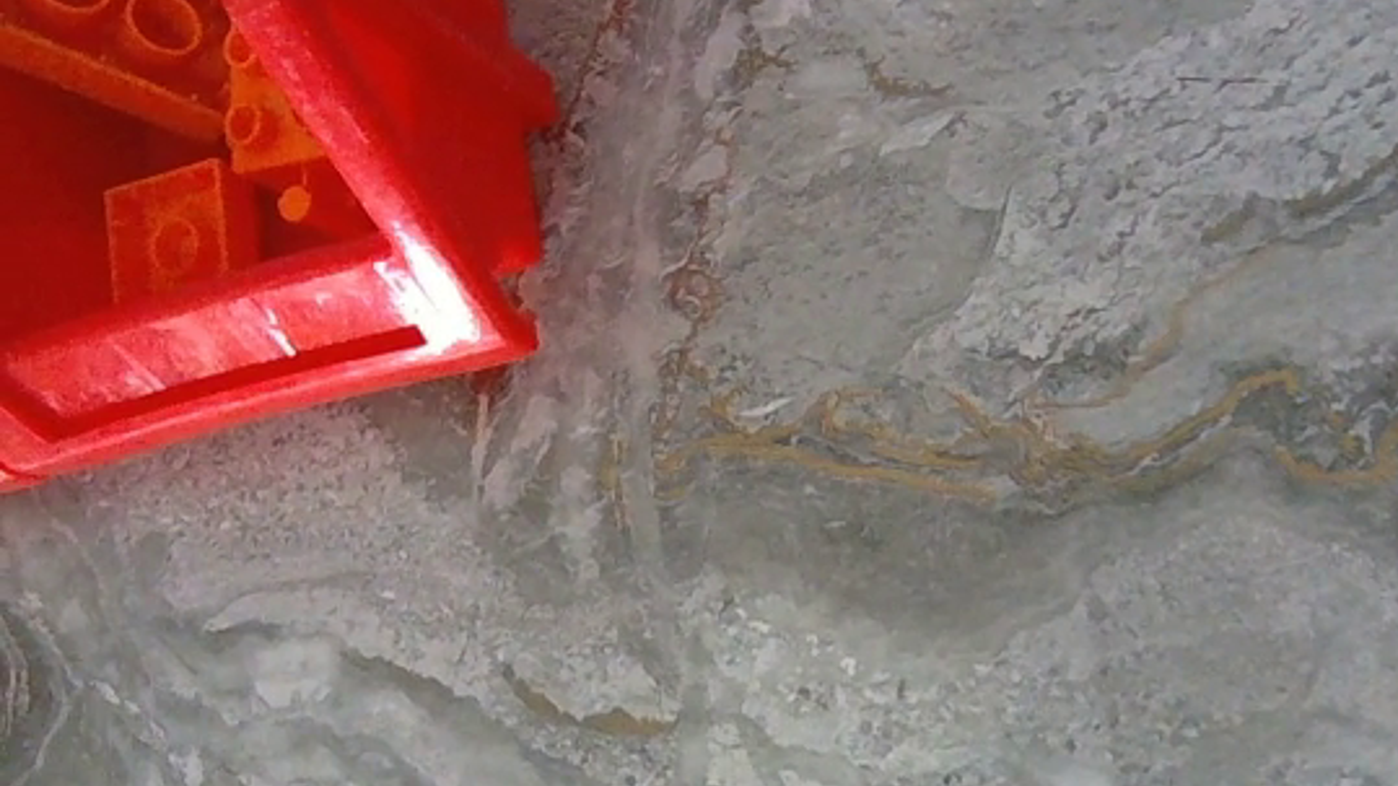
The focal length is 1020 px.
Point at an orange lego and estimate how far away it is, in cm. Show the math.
Position in the image: (182, 226)
Edges: (111, 247), (255, 205)
Size in the image = √((255 − 111)² + (247 − 205)²) = 150 px
Physical size ≈ 3.2 cm
Distance from the camera = focal length × physical size ÷ size in the image = 1020 × 3.2 ÷ 150 = 21.8 cm
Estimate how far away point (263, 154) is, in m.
0.200
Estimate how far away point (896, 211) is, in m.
0.188
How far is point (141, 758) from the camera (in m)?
0.236
